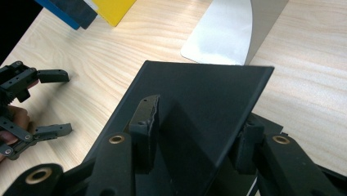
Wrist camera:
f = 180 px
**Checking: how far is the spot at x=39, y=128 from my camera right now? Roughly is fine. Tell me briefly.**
Around 0.23 meters.

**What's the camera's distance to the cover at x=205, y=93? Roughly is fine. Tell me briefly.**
Somewhere near 0.10 meters.

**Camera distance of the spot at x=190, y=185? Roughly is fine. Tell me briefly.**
Maybe 0.08 meters.

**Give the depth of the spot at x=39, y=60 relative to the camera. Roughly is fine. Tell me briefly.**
About 0.37 meters.

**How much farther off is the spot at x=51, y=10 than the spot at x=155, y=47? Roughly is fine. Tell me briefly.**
0.07 meters behind.

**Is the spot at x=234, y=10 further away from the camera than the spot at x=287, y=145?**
Yes.

